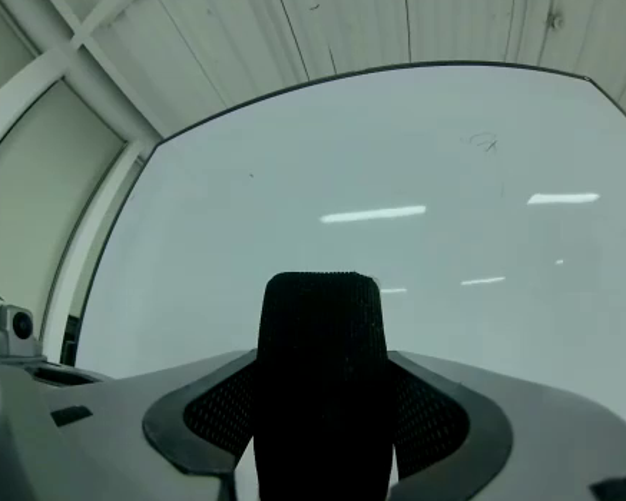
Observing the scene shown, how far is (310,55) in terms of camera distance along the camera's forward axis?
1.154 metres

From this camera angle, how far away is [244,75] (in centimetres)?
130.9

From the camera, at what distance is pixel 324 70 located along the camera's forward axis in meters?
1.249

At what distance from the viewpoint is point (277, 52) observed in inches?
45.24

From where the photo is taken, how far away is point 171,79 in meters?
1.277

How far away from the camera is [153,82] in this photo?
1264 millimetres

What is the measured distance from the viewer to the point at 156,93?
136.1 centimetres

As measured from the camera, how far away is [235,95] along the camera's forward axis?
57.35 inches

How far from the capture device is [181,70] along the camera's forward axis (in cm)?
122.8
